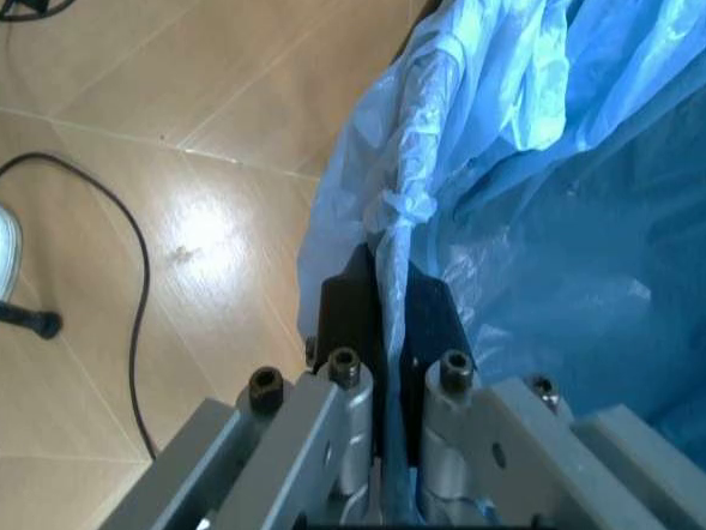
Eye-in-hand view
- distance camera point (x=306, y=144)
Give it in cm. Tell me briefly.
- Close to 71.5 cm.
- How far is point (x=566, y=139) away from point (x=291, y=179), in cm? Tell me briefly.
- That's roughly 56.0 cm.
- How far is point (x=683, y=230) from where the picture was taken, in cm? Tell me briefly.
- Looks like 19.8 cm.
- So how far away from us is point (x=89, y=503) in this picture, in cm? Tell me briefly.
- Around 60.7 cm.
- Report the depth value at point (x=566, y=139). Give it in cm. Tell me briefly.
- About 19.4 cm from the camera.
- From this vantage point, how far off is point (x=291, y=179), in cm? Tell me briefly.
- Its depth is about 70.5 cm.
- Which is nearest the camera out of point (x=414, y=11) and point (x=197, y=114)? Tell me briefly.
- The closer one is point (x=197, y=114).
